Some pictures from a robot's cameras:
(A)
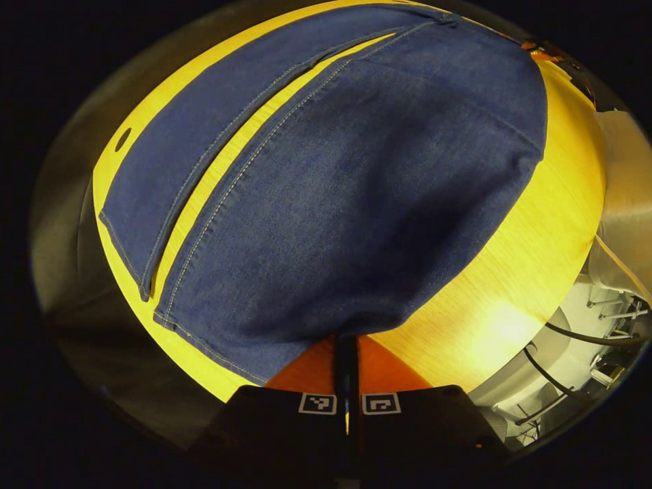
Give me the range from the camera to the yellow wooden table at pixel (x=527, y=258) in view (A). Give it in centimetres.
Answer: About 10.6 centimeters
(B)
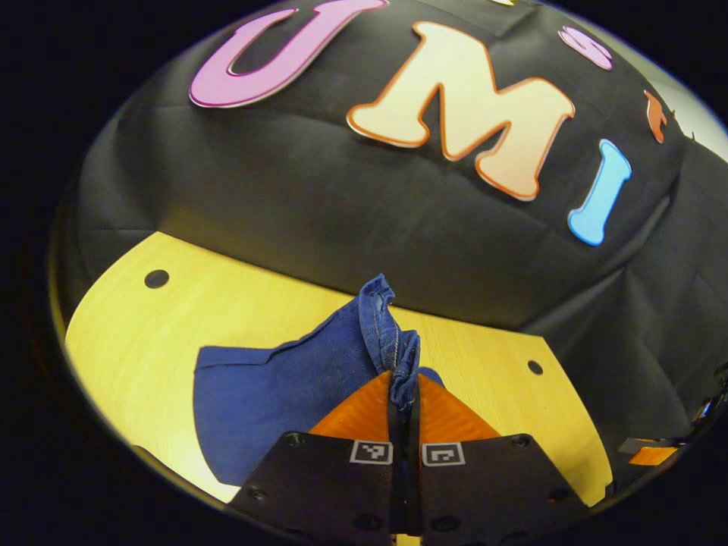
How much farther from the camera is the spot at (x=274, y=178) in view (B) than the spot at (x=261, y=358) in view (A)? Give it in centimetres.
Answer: 21.0 centimeters
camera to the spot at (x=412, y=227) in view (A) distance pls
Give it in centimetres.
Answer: About 11.9 centimeters
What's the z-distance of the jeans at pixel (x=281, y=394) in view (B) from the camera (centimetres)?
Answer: About 22.7 centimeters
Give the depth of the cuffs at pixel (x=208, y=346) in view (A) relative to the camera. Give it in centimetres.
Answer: About 15.0 centimeters
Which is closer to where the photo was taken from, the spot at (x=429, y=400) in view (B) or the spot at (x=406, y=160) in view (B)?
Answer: The spot at (x=429, y=400) in view (B)
